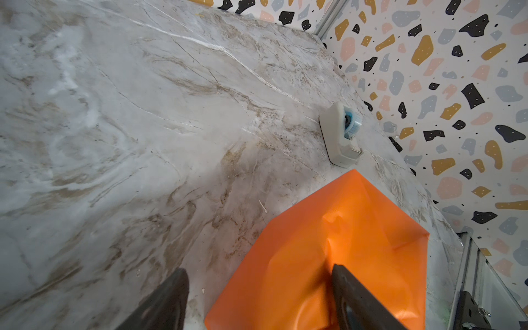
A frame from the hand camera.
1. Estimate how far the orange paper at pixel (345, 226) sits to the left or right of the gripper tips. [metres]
Right 0.052 metres.
